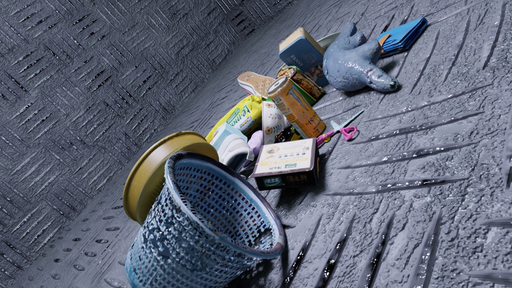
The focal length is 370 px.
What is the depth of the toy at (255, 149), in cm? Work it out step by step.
Edges: (260, 130), (244, 166)
Real span ≈ 10.6 cm
Span in the image = √((260 - 244)² + (166 - 130)²) = 39 px
Distance = focal length × real span / span in the image = 370 × 10.6 / 39 = 100.6 cm
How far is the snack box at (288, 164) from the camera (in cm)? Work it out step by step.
Edges: (250, 176), (319, 168)
Real span ≈ 13.0 cm
Span in the image = √((319 - 250)² + (176 - 168)²) = 69 px
Distance = focal length × real span / span in the image = 370 × 13.0 / 69 = 69.7 cm
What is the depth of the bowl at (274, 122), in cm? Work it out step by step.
Edges: (269, 101), (269, 144)
Real span ≈ 11.0 cm
Span in the image = 144 - 101 = 43 px
Distance = focal length × real span / span in the image = 370 × 11.0 / 43 = 94.7 cm
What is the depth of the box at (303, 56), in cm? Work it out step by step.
Edges: (285, 38), (328, 83)
Real span ≈ 16.5 cm
Span in the image = √((328 - 285)² + (83 - 38)²) = 62 px
Distance = focal length × real span / span in the image = 370 × 16.5 / 62 = 98.5 cm
